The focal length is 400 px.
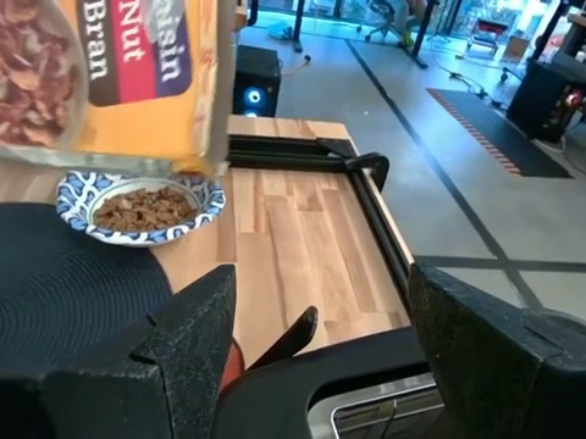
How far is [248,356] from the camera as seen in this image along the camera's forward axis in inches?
14.71

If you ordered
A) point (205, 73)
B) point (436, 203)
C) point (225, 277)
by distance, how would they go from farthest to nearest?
point (436, 203), point (205, 73), point (225, 277)

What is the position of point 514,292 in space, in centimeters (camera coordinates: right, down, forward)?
(97.0, 31.7, 173.4)

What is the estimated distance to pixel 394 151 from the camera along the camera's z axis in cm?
262.0

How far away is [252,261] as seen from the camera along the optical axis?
47.1 centimetres

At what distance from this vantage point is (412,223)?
2.018 metres

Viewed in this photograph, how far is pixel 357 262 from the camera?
0.495 m

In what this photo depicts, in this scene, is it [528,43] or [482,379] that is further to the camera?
[528,43]

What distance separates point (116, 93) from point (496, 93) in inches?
164.96

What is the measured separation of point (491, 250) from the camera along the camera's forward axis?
6.373 feet

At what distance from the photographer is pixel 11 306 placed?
0.371 m

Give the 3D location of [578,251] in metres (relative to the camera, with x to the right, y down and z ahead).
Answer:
(1.481, 0.167, 2.050)

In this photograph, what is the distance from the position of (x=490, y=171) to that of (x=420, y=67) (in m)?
2.052

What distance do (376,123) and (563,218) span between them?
133.7 cm

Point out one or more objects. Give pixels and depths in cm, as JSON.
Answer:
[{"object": "bowl", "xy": [141, 207], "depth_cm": 49.4}]

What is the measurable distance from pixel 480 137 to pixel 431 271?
10.809 ft

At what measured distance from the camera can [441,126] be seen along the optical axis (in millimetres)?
3071

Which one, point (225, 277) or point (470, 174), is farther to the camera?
point (470, 174)
